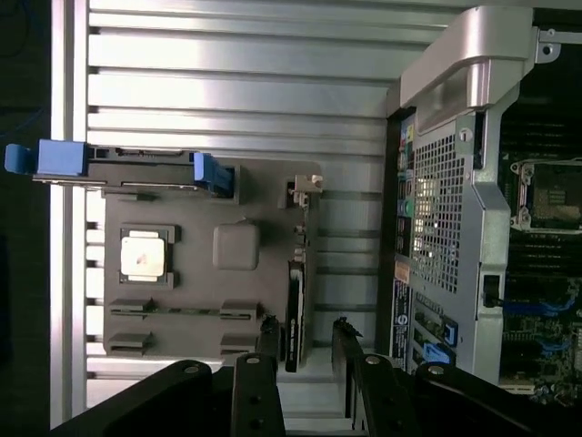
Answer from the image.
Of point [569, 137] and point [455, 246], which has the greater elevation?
Point [455, 246]

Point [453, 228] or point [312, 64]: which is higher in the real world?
Point [453, 228]

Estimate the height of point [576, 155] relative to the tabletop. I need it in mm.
18 mm

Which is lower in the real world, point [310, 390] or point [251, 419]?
Point [310, 390]

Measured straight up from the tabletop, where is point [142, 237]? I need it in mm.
22 mm

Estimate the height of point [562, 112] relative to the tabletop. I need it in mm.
19 mm

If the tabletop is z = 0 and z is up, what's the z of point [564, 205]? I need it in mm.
17 mm

